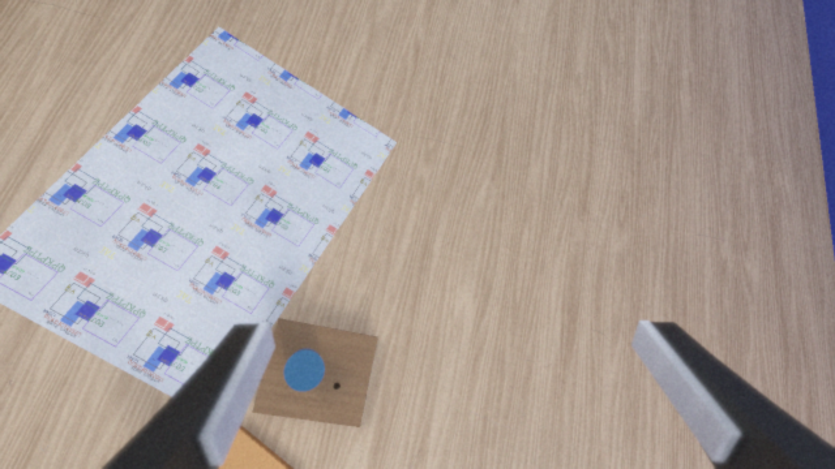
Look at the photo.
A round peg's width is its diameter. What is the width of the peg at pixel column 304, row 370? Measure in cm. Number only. 3
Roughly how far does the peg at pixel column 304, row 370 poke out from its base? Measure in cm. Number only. 5
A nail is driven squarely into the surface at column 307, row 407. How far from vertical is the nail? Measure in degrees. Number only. 0
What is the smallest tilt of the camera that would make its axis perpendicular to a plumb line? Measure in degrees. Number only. 69
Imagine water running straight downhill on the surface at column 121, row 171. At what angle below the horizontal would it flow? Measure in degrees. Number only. 0
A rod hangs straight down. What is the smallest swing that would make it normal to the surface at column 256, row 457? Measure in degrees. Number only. 0
